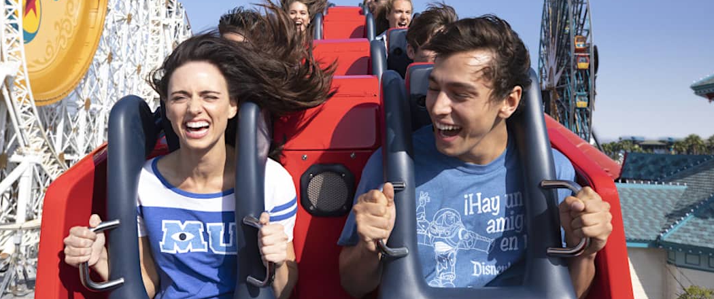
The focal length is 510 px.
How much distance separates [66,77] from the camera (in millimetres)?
8901

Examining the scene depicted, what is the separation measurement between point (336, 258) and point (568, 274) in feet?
2.14

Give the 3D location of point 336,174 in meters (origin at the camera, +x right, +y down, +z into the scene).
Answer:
(-0.06, 0.08, 1.57)

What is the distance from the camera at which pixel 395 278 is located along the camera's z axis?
1193 millimetres

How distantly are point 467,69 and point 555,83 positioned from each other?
20063 millimetres

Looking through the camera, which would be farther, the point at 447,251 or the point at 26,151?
the point at 26,151

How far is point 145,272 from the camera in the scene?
141 centimetres

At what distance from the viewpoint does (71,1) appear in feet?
31.0

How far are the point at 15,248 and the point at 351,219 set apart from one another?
5333mm

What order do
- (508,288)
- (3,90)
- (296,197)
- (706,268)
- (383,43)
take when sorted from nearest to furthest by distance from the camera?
(508,288), (296,197), (383,43), (3,90), (706,268)

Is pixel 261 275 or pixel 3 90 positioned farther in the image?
pixel 3 90

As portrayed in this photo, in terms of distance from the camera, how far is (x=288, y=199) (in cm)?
140

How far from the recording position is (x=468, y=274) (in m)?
1.33

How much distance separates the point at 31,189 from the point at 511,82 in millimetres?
9229

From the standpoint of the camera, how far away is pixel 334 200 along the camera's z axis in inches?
61.5

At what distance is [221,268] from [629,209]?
47.6ft

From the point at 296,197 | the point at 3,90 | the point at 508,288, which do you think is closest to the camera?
the point at 508,288

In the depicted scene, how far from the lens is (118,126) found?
51.6 inches

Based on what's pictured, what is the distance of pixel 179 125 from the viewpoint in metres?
1.30

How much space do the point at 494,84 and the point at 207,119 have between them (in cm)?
73

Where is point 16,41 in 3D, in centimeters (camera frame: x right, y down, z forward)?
(-456, -144, 656)

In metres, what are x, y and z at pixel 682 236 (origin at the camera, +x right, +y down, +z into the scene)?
(7.35, 1.96, 12.00)

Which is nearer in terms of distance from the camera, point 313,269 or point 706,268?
point 313,269
